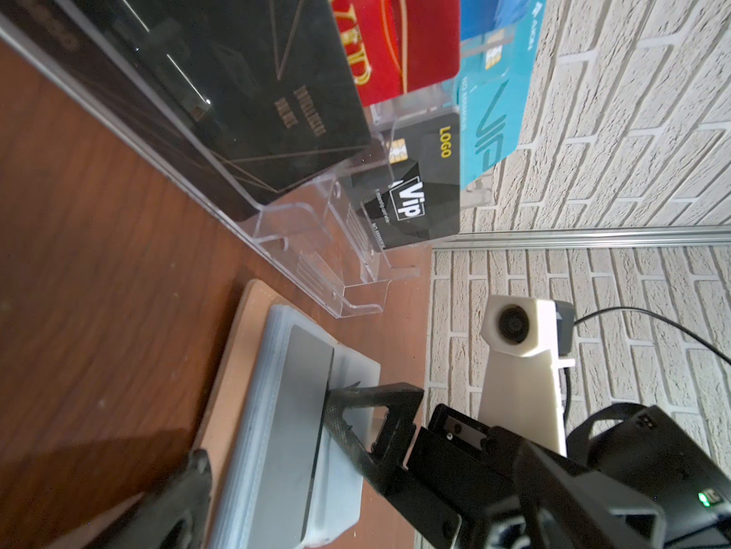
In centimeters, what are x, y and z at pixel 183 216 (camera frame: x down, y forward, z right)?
(-1.6, 9.3, -5.5)

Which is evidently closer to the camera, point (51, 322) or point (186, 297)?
point (51, 322)

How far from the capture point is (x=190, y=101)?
0.245 ft

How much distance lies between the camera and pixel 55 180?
0.063 metres

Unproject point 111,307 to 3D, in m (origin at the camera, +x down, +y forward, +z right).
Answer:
(0.007, 0.073, -0.061)

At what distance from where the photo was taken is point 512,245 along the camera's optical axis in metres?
0.822

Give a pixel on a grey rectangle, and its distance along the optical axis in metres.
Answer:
[303,428], 0.136 metres

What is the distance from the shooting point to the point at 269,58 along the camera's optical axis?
0.247 ft

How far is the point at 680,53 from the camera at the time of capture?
1.422 ft

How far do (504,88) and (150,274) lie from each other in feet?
0.574

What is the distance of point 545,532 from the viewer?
7.9 cm

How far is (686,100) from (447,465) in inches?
25.22

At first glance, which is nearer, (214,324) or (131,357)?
(131,357)

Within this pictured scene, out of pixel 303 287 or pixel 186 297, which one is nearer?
pixel 186 297

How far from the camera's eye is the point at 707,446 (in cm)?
56.6

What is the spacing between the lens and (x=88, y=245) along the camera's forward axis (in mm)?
69

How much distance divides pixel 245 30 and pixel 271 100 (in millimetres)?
16

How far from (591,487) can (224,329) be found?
14.6 cm
